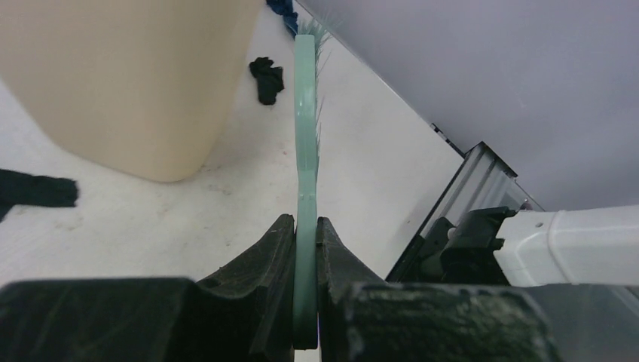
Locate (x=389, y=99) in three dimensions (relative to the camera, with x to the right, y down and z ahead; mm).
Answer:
(130, -154, 585)

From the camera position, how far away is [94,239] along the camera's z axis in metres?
0.333

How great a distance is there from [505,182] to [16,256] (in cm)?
70.0

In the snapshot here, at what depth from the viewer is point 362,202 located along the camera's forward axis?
1.547ft

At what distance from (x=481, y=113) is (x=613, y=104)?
174mm

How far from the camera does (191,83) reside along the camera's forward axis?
9.08 inches

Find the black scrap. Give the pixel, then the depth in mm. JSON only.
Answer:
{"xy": [267, 78], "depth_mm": 486}

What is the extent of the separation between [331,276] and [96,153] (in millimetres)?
354

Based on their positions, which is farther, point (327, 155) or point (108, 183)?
point (327, 155)

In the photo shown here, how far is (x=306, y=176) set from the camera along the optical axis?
15.1 centimetres

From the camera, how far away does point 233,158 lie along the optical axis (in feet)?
1.402

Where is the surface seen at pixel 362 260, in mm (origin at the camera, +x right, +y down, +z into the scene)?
(59, 100, 433)

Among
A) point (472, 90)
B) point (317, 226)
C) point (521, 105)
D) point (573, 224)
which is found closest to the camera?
point (317, 226)

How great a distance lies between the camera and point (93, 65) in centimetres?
20.7

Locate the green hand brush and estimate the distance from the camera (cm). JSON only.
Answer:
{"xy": [304, 136], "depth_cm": 15.0}

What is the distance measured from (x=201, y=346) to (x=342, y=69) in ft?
1.909

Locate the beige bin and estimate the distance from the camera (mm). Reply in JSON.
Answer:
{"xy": [128, 83], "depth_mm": 216}

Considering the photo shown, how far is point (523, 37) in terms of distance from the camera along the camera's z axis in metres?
0.466

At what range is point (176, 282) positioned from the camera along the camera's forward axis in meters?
0.034

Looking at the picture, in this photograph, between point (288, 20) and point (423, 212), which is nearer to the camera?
point (423, 212)
